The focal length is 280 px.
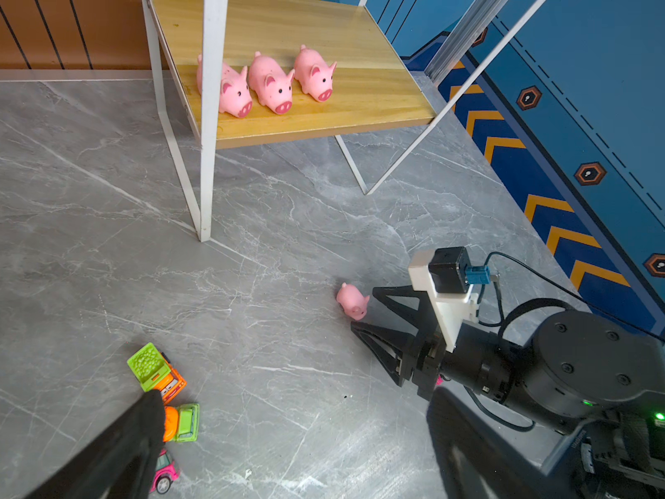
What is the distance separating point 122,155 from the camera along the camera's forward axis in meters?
0.331

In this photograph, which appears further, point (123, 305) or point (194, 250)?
point (194, 250)

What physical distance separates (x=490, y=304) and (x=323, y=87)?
1.442 ft

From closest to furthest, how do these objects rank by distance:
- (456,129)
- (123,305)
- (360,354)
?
(123,305)
(360,354)
(456,129)

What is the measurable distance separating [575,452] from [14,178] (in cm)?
81.3

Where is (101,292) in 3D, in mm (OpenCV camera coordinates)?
(-245, 43, 268)

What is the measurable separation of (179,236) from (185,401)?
0.571 ft

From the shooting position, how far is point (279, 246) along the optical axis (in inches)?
15.03

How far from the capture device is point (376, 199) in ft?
1.639

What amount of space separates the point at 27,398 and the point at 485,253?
0.662 m

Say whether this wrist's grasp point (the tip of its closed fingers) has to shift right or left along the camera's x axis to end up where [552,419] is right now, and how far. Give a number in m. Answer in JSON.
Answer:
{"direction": "right", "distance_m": 0.197}

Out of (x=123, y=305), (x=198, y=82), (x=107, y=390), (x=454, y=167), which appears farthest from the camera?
(x=454, y=167)

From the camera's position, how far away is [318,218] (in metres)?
0.430

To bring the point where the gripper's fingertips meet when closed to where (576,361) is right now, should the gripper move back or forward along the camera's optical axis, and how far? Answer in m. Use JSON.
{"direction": "forward", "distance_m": 0.122}

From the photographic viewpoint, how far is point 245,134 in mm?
225

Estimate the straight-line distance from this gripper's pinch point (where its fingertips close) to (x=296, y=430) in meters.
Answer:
0.254

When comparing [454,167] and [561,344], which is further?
[454,167]

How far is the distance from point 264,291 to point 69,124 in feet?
1.045

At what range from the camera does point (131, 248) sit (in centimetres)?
29.7

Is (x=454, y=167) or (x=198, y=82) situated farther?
(x=454, y=167)

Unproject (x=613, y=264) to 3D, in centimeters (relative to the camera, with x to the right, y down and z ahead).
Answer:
(56.3, 2.7, 64.6)

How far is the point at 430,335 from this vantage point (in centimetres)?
29.8

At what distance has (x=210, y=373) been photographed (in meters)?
0.288

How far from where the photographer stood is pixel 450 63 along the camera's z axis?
0.763 metres

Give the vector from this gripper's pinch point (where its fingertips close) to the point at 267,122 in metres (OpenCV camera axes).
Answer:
(-0.046, -0.155, 0.147)

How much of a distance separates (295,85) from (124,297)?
0.274 m

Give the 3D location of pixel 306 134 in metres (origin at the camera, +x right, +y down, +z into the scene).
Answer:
(-0.026, -0.101, 0.261)
